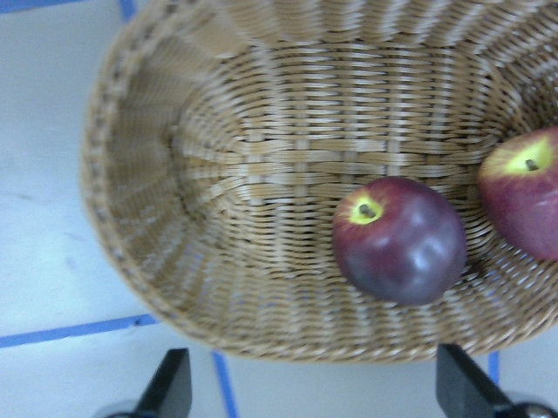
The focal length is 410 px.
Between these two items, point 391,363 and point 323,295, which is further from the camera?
point 323,295

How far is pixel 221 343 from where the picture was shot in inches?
10.13

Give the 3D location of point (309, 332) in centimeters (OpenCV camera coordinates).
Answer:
(2.0, 8.3, 27.5)

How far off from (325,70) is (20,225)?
0.247 m

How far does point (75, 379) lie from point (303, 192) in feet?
0.824

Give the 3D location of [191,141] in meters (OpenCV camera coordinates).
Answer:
(-0.059, -0.046, 0.271)

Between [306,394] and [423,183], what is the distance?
0.693 ft

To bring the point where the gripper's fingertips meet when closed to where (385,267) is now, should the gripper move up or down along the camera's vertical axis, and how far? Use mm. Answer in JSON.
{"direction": "up", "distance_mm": 23}

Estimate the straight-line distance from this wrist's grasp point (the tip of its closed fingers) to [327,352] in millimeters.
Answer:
114

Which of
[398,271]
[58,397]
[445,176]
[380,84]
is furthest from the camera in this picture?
[58,397]

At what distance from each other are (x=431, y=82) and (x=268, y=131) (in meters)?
0.113

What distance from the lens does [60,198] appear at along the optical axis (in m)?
0.295

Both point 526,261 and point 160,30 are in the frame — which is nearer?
point 160,30

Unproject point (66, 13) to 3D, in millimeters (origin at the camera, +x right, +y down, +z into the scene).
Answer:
(-137, -127, 259)

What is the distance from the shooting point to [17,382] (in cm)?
33.8

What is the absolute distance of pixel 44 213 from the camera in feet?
0.974

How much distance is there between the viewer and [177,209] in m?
0.277

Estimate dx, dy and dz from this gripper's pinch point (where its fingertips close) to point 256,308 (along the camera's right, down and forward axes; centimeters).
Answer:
(-2.8, 1.1, 12.1)

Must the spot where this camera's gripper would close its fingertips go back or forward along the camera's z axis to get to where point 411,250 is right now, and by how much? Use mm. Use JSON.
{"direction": "forward", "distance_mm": 77}

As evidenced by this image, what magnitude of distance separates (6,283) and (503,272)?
374 mm

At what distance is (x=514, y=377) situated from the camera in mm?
368

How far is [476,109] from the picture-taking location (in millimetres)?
277

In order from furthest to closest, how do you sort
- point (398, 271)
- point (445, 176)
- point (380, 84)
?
point (445, 176), point (380, 84), point (398, 271)

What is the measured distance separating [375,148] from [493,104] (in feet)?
0.287

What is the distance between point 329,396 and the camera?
0.362m

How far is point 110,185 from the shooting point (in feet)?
0.745
